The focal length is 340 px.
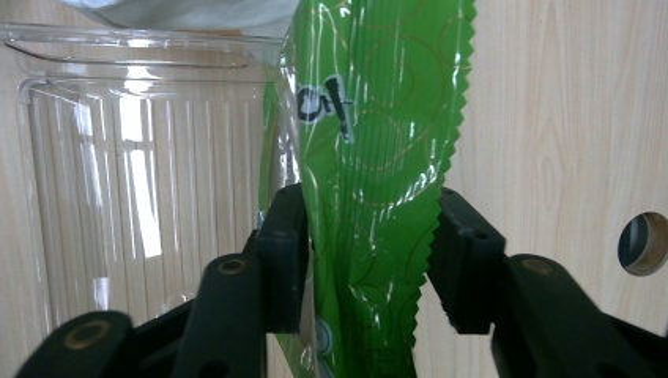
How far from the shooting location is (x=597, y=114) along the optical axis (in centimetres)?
23.2

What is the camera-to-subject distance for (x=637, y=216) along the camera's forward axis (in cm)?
25.0

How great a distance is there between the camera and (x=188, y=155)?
191 millimetres

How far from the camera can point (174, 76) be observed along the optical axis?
0.184m

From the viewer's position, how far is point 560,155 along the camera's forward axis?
9.09 inches

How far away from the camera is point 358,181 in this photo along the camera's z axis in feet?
0.183

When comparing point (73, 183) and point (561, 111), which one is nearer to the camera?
point (73, 183)

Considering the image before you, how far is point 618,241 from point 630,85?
111mm

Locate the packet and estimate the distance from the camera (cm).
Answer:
(371, 158), 5.5 cm

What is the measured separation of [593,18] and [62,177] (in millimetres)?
335

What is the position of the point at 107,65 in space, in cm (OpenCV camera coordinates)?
(-11.8, -6.6, 17.8)

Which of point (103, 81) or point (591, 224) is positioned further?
point (591, 224)

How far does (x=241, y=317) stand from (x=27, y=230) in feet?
0.643

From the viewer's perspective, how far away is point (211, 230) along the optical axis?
7.81 inches

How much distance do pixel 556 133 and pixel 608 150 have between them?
4.5 cm

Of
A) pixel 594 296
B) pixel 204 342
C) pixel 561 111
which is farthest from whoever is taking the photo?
pixel 594 296

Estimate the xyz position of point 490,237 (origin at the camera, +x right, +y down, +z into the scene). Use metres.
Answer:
(0.034, 0.010, 0.073)

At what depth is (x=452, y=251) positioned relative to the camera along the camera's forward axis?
0.077m
